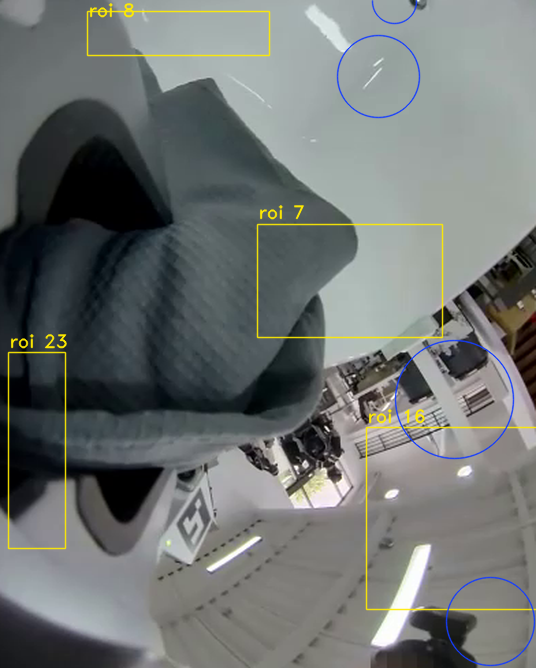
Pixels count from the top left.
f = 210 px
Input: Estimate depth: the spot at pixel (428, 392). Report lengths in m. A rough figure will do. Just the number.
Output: 2.3
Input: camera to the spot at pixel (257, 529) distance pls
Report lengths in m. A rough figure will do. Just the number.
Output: 4.0
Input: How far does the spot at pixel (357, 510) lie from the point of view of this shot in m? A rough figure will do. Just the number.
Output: 2.7
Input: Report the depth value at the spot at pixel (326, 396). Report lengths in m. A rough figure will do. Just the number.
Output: 3.0
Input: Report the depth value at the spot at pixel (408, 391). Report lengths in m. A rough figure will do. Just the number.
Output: 2.5
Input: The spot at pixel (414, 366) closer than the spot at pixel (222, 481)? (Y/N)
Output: Y
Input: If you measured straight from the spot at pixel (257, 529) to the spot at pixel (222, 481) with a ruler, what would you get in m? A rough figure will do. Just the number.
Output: 1.5
